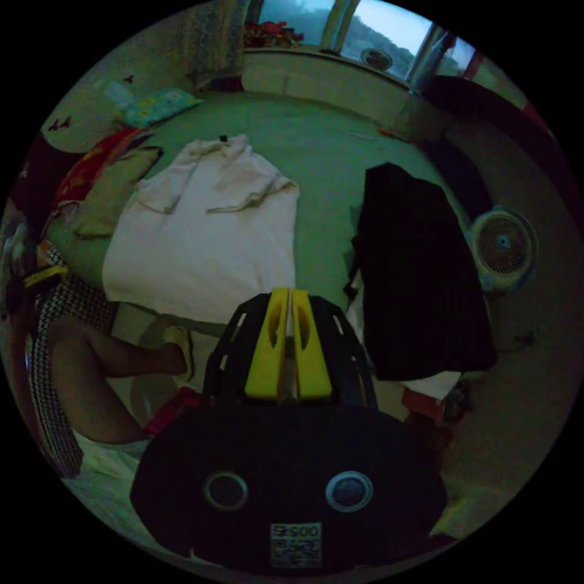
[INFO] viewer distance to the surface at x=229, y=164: 517 millimeters.
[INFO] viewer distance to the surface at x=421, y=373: 298 millimeters.
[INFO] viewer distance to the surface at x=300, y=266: 443 millimeters.
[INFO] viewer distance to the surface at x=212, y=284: 409 millimeters.
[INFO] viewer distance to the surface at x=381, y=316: 351 millimeters.
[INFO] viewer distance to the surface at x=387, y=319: 341 millimeters.
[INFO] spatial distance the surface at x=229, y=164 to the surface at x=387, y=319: 747 millimeters.
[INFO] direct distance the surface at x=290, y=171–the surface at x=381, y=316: 578 millimeters.
